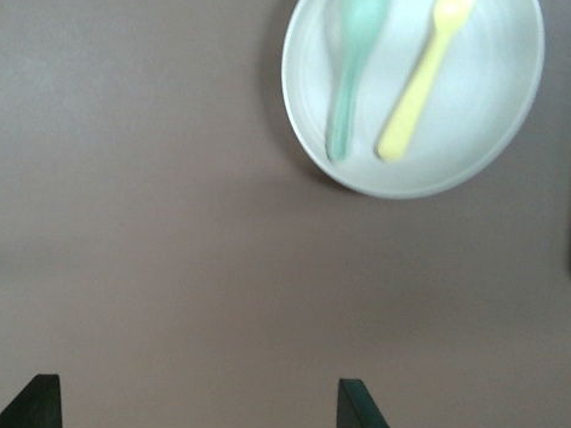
Laterally, the plate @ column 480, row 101 lies away from the gripper tips by 218 millimeters right.
The up/down offset of the fork from the tool axis, in the tool frame, is 214 millimeters up.
The side of the gripper that the fork is on is the right.
Depth-wise, along the approach, the fork lies in front of the fingers by 215 millimeters.
The forward distance from the fingertips along the approach axis to the plate is 237 millimeters.
